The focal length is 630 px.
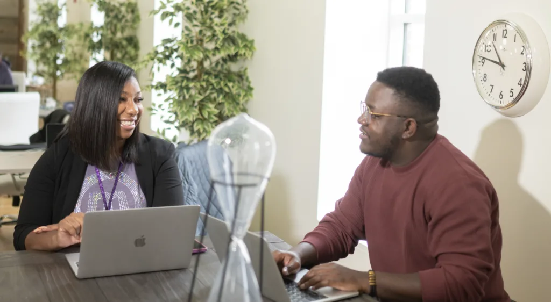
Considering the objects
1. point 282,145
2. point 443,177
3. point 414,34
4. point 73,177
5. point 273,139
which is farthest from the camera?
point 282,145

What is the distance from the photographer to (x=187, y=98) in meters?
4.20

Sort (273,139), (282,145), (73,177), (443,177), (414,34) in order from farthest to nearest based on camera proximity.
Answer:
(282,145) → (414,34) → (73,177) → (443,177) → (273,139)

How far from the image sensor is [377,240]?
1.99 meters

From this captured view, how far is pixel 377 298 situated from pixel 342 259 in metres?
1.74

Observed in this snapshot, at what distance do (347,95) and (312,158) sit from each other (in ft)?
1.33

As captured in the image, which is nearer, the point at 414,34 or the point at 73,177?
the point at 73,177

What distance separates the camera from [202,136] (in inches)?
168

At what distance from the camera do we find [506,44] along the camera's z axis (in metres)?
2.26

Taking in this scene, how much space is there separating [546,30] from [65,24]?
7.91 m

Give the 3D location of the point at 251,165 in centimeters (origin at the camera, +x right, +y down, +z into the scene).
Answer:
(-4, 3, 116)

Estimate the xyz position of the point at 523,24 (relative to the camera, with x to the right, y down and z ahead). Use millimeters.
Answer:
(858, -436, 2188)

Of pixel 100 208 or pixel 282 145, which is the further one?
pixel 282 145

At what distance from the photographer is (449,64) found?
2586mm

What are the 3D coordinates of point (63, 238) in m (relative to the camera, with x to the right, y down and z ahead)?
(-0.67, 0.28, 1.99)

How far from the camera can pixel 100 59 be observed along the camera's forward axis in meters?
8.23

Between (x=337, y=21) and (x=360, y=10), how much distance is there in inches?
5.3

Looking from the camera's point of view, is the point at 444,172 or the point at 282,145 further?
the point at 282,145

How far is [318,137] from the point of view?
350 centimetres

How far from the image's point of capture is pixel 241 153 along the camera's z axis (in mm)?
1156

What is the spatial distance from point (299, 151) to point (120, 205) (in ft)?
5.12

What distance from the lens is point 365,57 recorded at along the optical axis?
342 cm

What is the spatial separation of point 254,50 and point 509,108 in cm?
222
